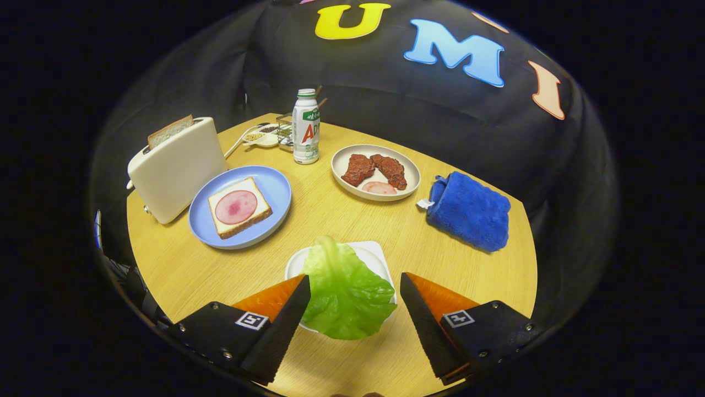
What's the camera's distance to pixel (304,154) in millimetres? Roughly is fine. Tell me briefly.
=> The picture puts pixel (304,154) at a depth of 393 mm.
Judge whether pixel (247,252) lies more than 500 mm away from the camera. (yes/no)
=> no
Check whether the distance from the camera to pixel (400,157) is below 600 mm. (yes/no)
=> yes
Let me know the depth of pixel (468,122). [millimetres] Roughly is fine. Tell me briefly.
=> Pixel (468,122) lies at roughly 458 mm from the camera.
Find the depth of pixel (275,199). [millimetres] Roughly is fine. Tell me briefly.
=> The camera is separated from pixel (275,199) by 305 mm.
